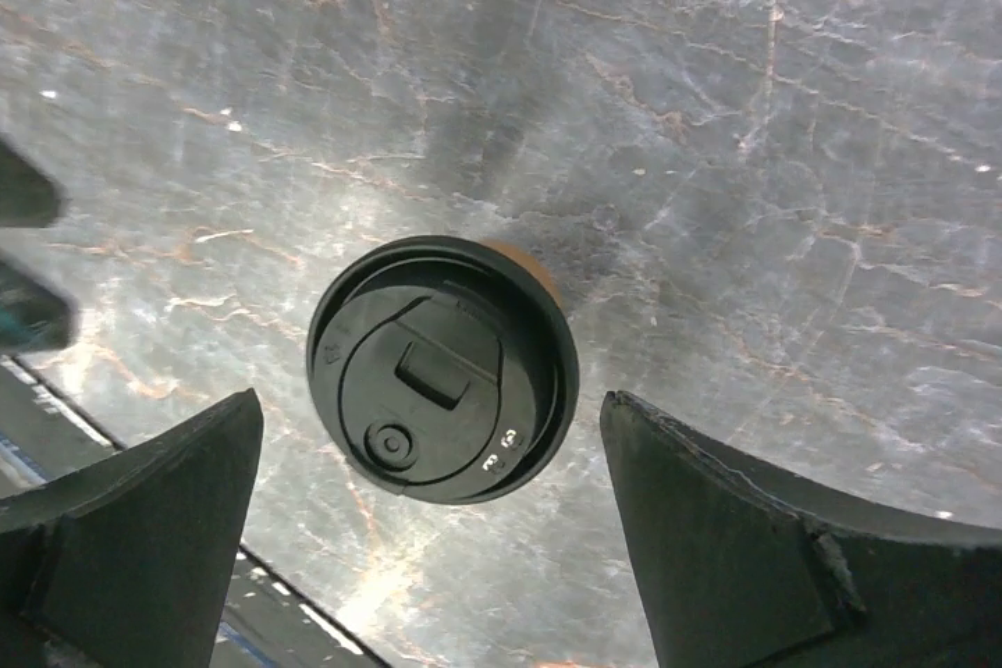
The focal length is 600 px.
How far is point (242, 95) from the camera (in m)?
0.28
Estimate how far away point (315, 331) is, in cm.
19.2
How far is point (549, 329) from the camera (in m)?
0.18
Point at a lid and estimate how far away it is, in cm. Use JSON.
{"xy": [441, 347], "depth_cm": 17.2}
